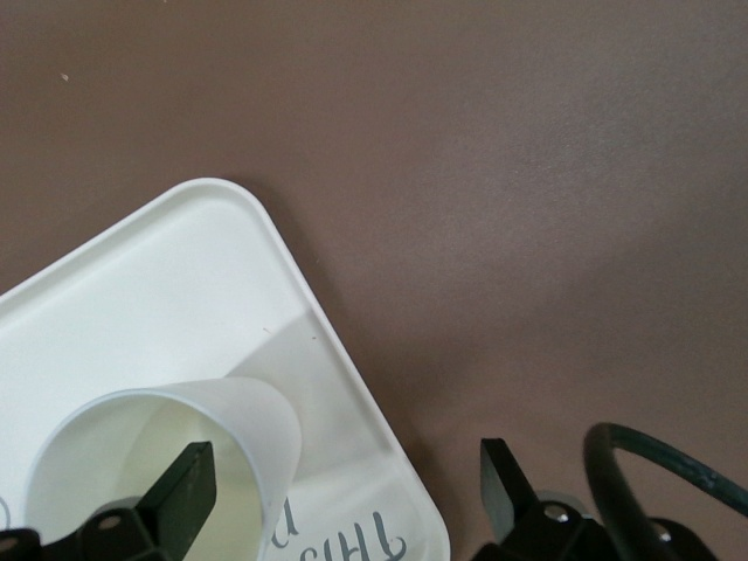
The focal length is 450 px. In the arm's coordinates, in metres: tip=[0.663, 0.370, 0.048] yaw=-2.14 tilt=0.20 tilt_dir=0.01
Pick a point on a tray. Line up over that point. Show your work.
Tray: at (191, 291)
Going straight down, the gripper lands at: (363, 415)
Gap right in the image ≈ -0.084 m
Gap up in the image ≈ 0.059 m
Image right, in the arm's axes = (cos(yaw), sin(yaw)) = (cos(-2.14), sin(-2.14)) = (-0.539, -0.842)
Image up, in the arm's axes = (-sin(yaw), cos(yaw)) = (0.842, -0.539)
Move = gap right × image right + gap up × image up = -0.084 × (-0.539, -0.842) + 0.059 × (0.842, -0.539) = (0.095, 0.039) m
Goal = tip + move = (0.663, 0.370) + (0.095, 0.039) = (0.758, 0.409) m
Length of the move = √(0.095² + 0.039²) = 0.103 m
Lined up to begin with (within 0.02 m)? 0.103 ≥ 0.02, so no
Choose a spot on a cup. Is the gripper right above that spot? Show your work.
Cup: at (110, 450)
Going straight down, the gripper lands at: (363, 415)
Gap right in the image ≈ -0.086 m
Gap up in the image ≈ -0.001 m
Image right, in the arm's axes = (cos(yaw), sin(yaw)) = (cos(-2.14), sin(-2.14)) = (-0.539, -0.842)
Image up, in the arm's axes = (-sin(yaw), cos(yaw)) = (0.842, -0.539)
Move = gap right × image right + gap up × image up = -0.086 × (-0.539, -0.842) + (-0.001) × (0.842, -0.539) = (0.046, 0.073) m
Goal = tip + move = (0.663, 0.370) + (0.046, 0.073) = (0.709, 0.443) m
Length of the move = √(0.046² + 0.073²) = 0.086 m
Lined up (within 0.02 m)? 0.086 ≥ 0.02, so no
